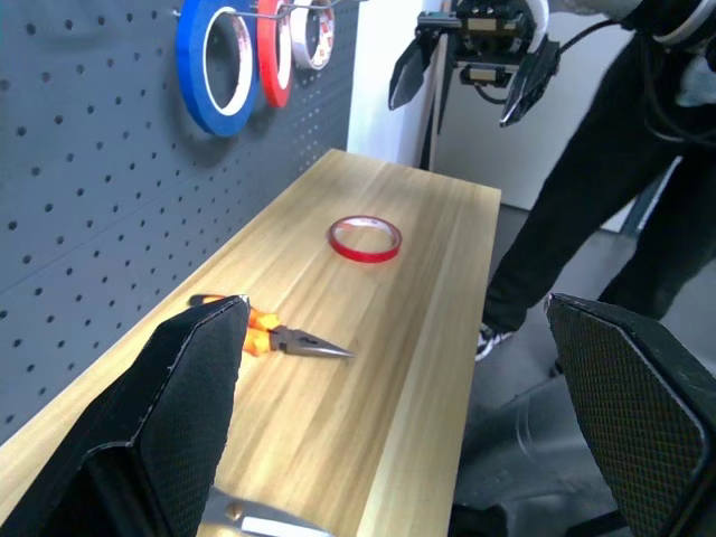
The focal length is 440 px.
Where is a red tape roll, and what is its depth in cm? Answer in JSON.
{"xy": [347, 223], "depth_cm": 54.0}
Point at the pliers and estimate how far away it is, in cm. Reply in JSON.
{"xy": [266, 335], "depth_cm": 36.8}
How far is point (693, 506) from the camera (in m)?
0.061
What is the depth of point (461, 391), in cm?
35.8
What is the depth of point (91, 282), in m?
0.317
